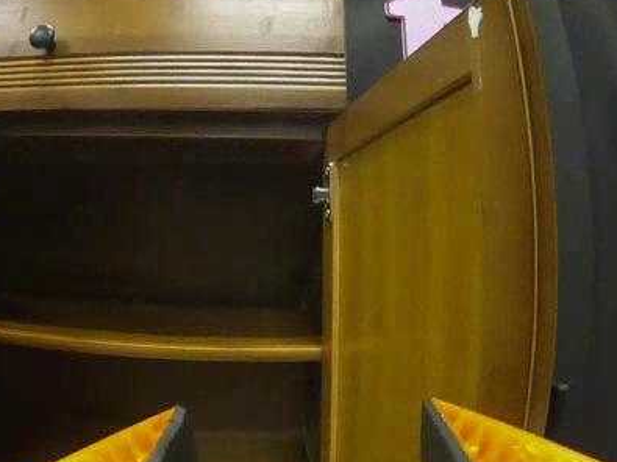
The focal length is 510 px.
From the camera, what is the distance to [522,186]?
0.516ft

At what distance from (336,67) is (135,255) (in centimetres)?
51.2

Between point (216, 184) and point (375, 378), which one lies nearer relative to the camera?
point (375, 378)

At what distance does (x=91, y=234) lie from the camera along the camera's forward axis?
2.522ft

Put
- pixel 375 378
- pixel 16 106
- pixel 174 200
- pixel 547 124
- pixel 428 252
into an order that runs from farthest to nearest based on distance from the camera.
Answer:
pixel 174 200, pixel 16 106, pixel 375 378, pixel 428 252, pixel 547 124

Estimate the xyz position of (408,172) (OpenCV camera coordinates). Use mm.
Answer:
(56, -36, 270)

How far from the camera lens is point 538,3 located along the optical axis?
104.7cm

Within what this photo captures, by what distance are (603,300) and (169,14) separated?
3.276ft

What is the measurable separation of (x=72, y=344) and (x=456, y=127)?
0.387m

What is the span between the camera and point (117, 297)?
2.526 feet

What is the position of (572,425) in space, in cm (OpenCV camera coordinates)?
(58.3, 50.6, 92.5)

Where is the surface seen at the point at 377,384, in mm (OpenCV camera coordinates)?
(46, 117, 316)

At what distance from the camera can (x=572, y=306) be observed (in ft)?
3.105

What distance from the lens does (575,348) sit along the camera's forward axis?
932mm

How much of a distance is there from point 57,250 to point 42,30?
1.594ft

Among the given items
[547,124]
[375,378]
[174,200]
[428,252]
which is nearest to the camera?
[547,124]

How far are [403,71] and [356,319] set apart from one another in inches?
8.17

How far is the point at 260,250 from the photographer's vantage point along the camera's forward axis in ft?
2.613

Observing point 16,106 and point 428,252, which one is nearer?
point 428,252

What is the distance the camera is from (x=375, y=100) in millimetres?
314

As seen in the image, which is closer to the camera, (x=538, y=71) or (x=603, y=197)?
(x=538, y=71)

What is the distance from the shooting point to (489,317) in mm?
179

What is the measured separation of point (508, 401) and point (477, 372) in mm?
26
